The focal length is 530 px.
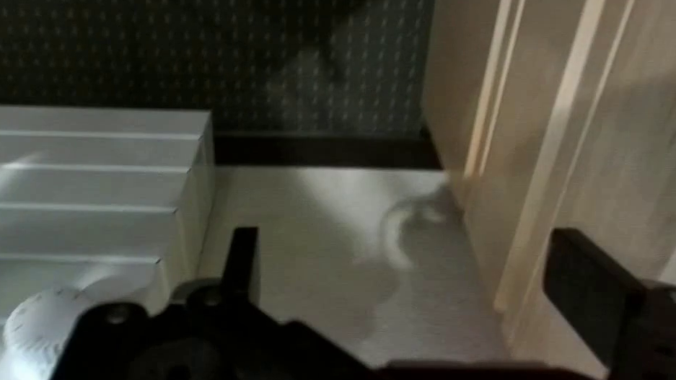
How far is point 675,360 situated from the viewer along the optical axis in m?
0.093

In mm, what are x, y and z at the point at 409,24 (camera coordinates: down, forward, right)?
(-252, 810, 108)

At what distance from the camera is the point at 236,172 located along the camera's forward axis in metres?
0.795

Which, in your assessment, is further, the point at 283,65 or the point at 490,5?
the point at 283,65

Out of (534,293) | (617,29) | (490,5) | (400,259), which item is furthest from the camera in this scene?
(400,259)

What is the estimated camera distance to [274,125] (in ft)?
2.970

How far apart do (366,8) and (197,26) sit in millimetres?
260

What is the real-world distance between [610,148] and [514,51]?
6.90 inches

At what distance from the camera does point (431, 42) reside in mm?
809

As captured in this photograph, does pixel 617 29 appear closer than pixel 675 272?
No

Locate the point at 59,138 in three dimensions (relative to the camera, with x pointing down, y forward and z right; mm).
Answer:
(-63, 620, -335)

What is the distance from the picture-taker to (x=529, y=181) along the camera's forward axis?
0.424 m

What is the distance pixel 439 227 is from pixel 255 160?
1.011ft

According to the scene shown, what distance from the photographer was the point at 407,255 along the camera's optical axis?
0.668 m

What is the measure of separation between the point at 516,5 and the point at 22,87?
794mm

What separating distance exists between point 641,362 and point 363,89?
802 millimetres

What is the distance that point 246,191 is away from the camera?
2.481 ft

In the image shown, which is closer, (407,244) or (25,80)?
(407,244)

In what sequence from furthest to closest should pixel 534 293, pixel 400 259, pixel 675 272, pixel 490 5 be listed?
pixel 400 259 → pixel 490 5 → pixel 534 293 → pixel 675 272

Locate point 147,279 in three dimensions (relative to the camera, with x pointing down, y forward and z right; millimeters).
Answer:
(76, 443, -162)

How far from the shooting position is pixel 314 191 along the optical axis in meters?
0.765

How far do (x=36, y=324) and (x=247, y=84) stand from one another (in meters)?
0.573

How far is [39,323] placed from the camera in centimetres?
36.0
